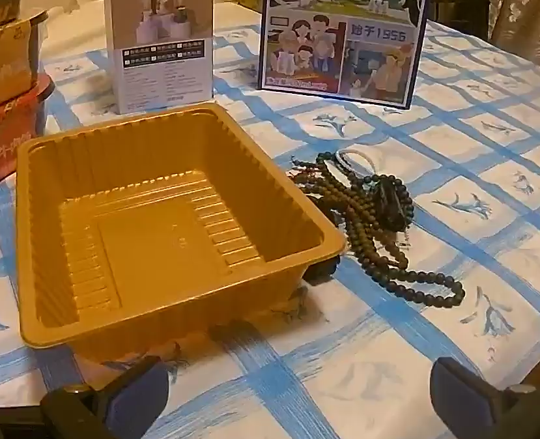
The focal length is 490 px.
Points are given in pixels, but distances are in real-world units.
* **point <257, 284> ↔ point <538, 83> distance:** 85.2 centimeters
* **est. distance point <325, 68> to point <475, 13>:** 156.7 centimeters
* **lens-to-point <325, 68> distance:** 67.1 centimeters
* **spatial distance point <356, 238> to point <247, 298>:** 13.7 centimeters
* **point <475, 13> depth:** 183.5 centimeters
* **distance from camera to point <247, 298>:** 32.9 centimeters
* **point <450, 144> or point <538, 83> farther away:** Point <538, 83>
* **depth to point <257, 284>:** 32.3 centimeters
